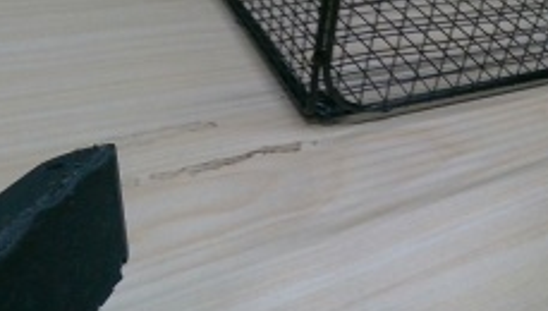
1. Which has the larger distance to the camera, the spot at <274, 65> or the spot at <218, 142>?
My answer is the spot at <274, 65>.
2. Which has the larger distance to the camera, the spot at <429, 178> or the spot at <166, 87>?
My answer is the spot at <166, 87>.
3. Which has the larger distance to the camera, the spot at <427, 25> or the spot at <58, 130>?
My answer is the spot at <427, 25>.
4. Give me the range from the camera to the spot at <230, 84>. [cm]
Looks like 25.8 cm.
5. Measure how far the spot at <58, 130> and the spot at <274, 65> are from each other. [cm]
10.5 cm or so.
6. Could you work out the distance between the spot at <429, 178> and the spot at <166, 87> (cm)?
Around 13.0 cm, point to point.
